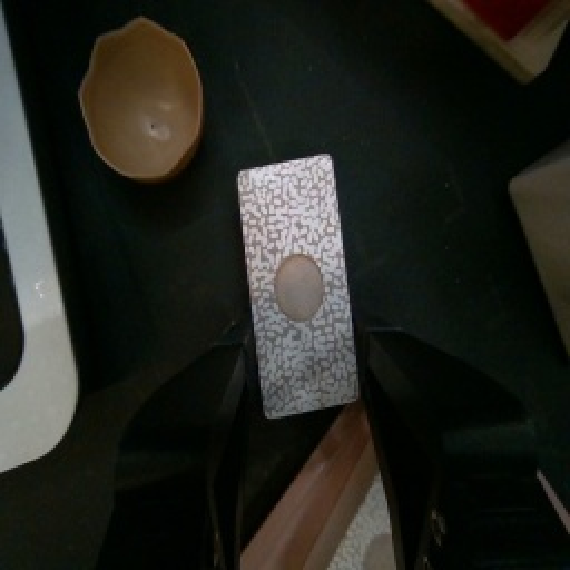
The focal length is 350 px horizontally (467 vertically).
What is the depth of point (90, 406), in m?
0.145
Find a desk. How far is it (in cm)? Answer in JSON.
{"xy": [424, 203], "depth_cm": 15.6}
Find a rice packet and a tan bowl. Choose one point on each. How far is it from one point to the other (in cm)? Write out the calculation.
Rice packet: pixel (297, 288), depth ~ 12.3 cm
Tan bowl: pixel (141, 101), depth ~ 13.8 cm
Offset in the image plane ~ 8.3 cm
Depth offset = 13.8 - 12.3 = 1.5 cm
Straight-line distance = sqrt(offset in the image plane**2 + depth offset**2) = sqrt(8.3**2 + 1.5**2) = 8.4 cm
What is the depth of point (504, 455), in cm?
7.1
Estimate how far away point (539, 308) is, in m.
0.158
